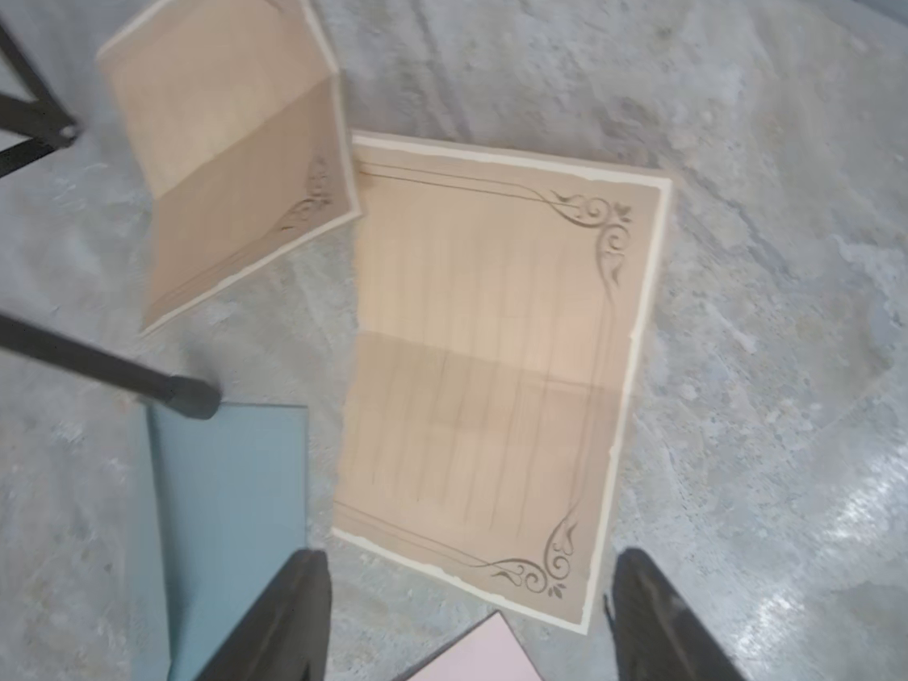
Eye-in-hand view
(1) Does the end effector have to travel left to line up with the sheet at (x=507, y=248)? (yes/no)
Solution: no
